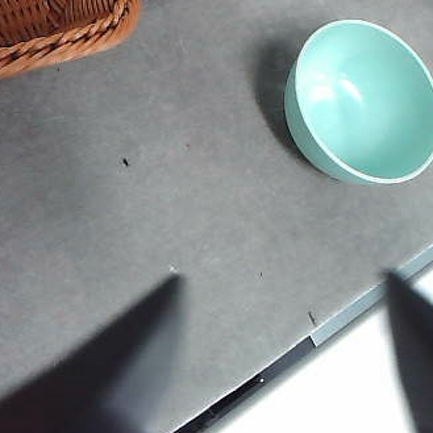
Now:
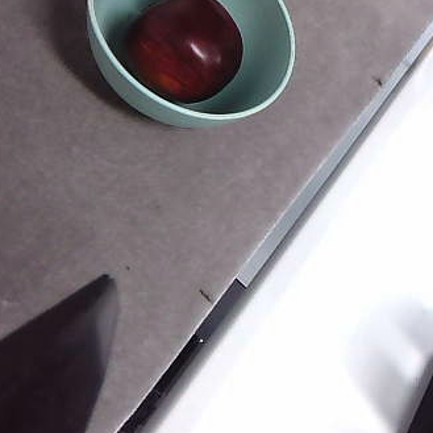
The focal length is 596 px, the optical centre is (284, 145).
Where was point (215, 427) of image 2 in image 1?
[293, 425]
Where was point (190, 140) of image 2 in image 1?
[332, 190]
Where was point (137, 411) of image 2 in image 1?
[238, 388]
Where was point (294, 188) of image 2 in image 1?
[405, 256]
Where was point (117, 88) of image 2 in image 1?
[294, 134]
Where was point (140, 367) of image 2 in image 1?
[249, 355]
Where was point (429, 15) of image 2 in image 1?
out of view
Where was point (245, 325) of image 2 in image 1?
[337, 354]
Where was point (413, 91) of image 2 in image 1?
out of view
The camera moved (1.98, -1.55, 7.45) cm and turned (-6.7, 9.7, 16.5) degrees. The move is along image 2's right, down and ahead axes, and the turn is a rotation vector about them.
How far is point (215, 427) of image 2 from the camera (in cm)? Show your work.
In image 1: (293, 425)
Lens distortion: small
Corrected for the turn = (293, 425) rotated by (6.7, -9.7, -16.5) degrees = (261, 346)
Shift in y = 346 - 427 = -81 px
Pixels from centre = 346 - 145 = 201 px
Depth = (focal length * move down - pixels from centre * move ahead) / shift = (596 * (-1.55) - 201 * 7.45) / (-81) = (-923.8 - 1497.45) / (-81) = -2421.25 / (-81) = 29.9 cm
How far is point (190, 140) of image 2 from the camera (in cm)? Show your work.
In image 1: (332, 190)
Lens distortion: small
Corrected for the turn = (332, 190) rotated by (6.7, -9.7, -16.5) degrees = (233, 120)
Shift in x = 233 - 190 = 43 px
Pixels from centre = 233 - 284 = -51 px
Depth = (focal length * move right - pixels from centre * move ahead) / shift = (596 * 1.98 - (-51) * 7.45) / 43 = (1180.08 - (-379.95)) / 43 = 1560.03 / 43 = 36.3 cm
